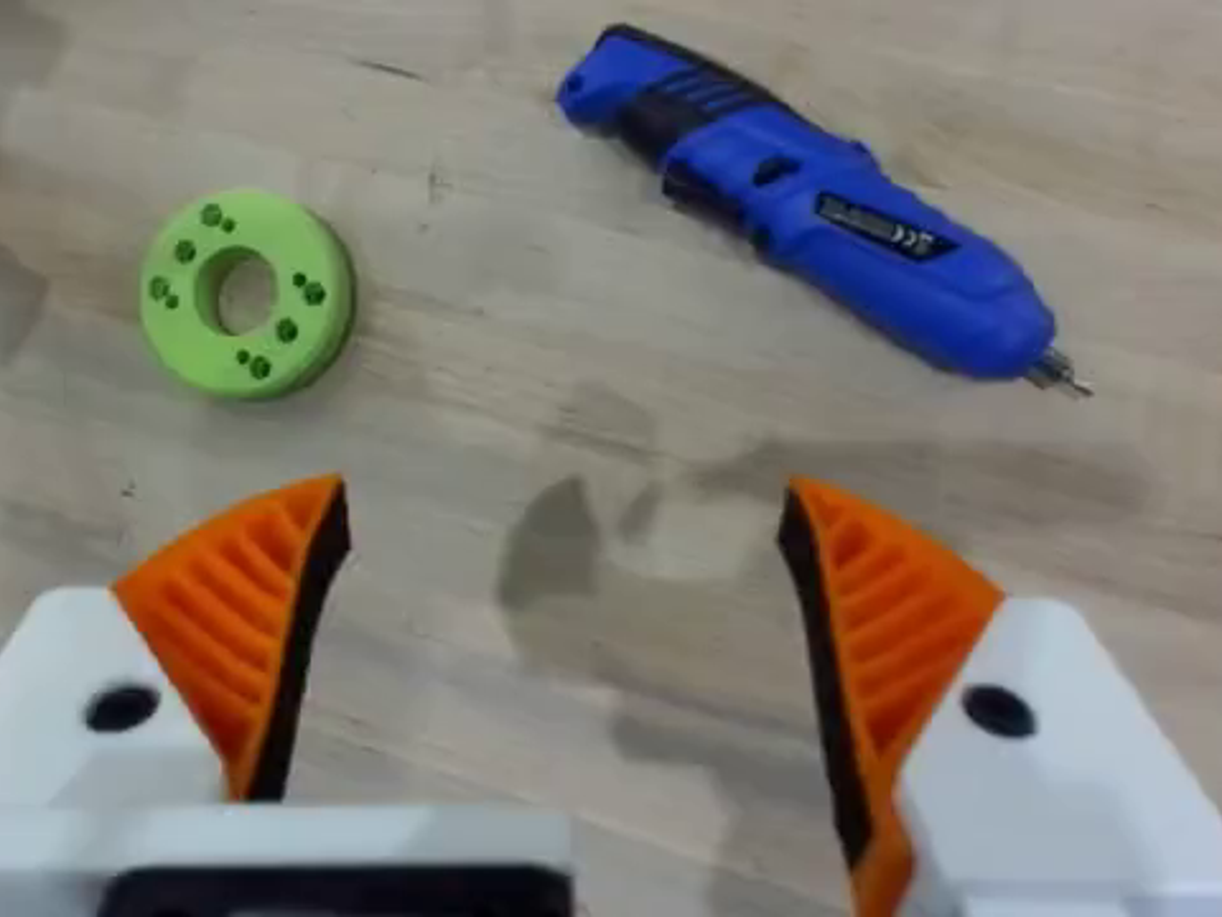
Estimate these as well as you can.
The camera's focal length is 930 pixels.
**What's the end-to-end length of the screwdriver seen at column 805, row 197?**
The longest measurement of the screwdriver seen at column 805, row 197 is around 217 millimeters.

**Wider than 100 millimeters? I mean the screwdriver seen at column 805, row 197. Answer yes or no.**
No

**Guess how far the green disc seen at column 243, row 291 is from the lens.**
The z-distance from the camera to the green disc seen at column 243, row 291 is 402 millimeters.

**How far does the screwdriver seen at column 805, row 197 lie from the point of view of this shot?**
Looking through the camera, the screwdriver seen at column 805, row 197 is about 330 millimeters away.

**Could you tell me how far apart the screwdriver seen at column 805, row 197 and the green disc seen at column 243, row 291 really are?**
distance from the screwdriver seen at column 805, row 197 to the green disc seen at column 243, row 291 is roughly 234 millimeters

